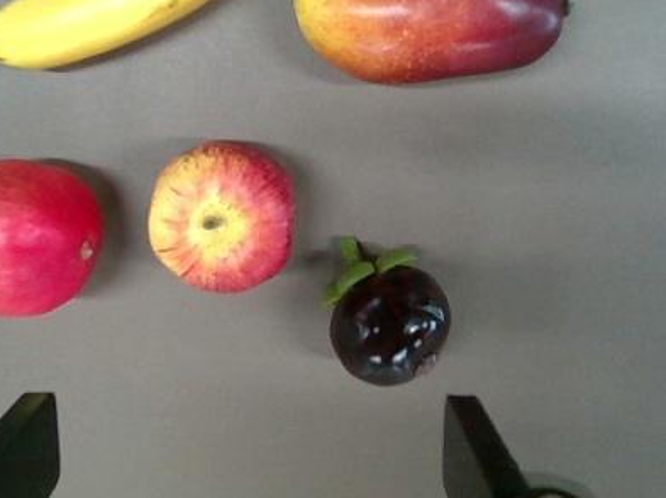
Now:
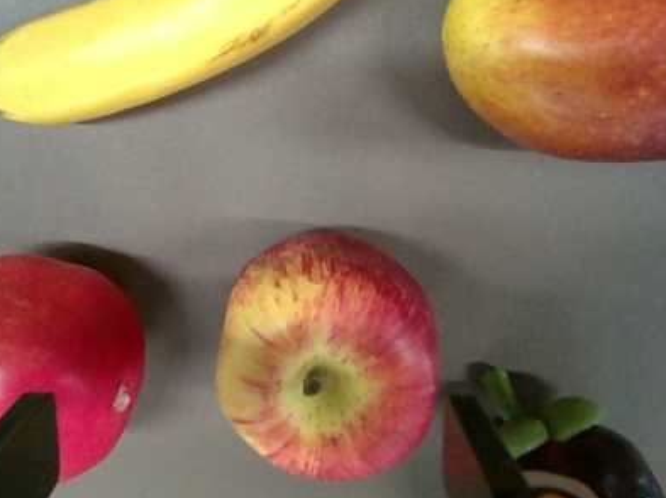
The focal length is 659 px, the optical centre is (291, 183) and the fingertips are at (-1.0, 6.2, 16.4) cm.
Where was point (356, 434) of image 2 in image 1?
[238, 255]
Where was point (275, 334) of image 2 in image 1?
[184, 188]
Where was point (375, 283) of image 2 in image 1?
[248, 158]
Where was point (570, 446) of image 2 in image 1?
[387, 275]
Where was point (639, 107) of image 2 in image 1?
[405, 42]
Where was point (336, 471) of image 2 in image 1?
[226, 282]
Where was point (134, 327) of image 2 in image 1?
[94, 206]
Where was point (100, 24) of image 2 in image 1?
out of view
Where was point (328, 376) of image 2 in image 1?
[220, 220]
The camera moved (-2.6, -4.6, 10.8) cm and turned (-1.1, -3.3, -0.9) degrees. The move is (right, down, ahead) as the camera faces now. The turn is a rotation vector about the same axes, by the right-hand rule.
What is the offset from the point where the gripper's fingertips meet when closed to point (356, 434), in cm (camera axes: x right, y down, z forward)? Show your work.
Same point in image 1: (238, 255)
Lens distortion: small
With the camera's turn undone = (238, 255) rotated by (1.1, 3.3, 0.9) degrees = (275, 241)
Shift in y = 241 - 434 = -193 px
Pixels from centre = 241 - 183 = 58 px
Depth = (focal length * move down - pixels from centre * move ahead) / shift = (659 * (-4.6) - 58 * 10.8) / (-193) = (-3031.4 - 626.4) / (-193) = -3657.8 / (-193) = 19.0 cm
Right of the camera = (x - centre x) * depth / focal length = (356 - 291) * 19.0 / 659 = 1.9 cm
Down from the camera = (y - centre y) * depth / focal length = (434 - 183) * 19.0 / 659 = 7.2 cm
Offset = (right, down, depth) - fingertips = (1.9, 7.2, 19.0) - (-1.0, 6.2, 16.4) = (2.9, 1.0, 2.6) cm
Would closing now pinch that exact spot? no
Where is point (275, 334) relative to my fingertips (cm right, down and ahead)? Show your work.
Same point in image 1: (184, 188)
Lens distortion: small
With the camera's turn undone = (184, 188) rotated by (1.1, 3.3, 0.9) degrees = (223, 174)
Shift in y = 174 - 334 = -160 px
Pixels from centre = 174 - 183 = -9 px
Depth = (focal length * move down - pixels from centre * move ahead) / shift = (659 * (-4.6) - (-9) * 10.8) / (-160) = (-3031.4 - (-97.2)) / (-160) = -2934.2 / (-160) = 18.3 cm
Right of the camera = (x - centre x) * depth / focal length = (275 - 291) * 18.3 / 659 = -0.4 cm
Down from the camera = (y - centre y) * depth / focal length = (334 - 183) * 18.3 / 659 = 4.2 cm
Offset = (right, down, depth) - fingertips = (-0.4, 4.2, 18.3) - (-1.0, 6.2, 16.4) = (0.6, -2.0, 1.9) cm
Would closing now pinch that exact spot? no
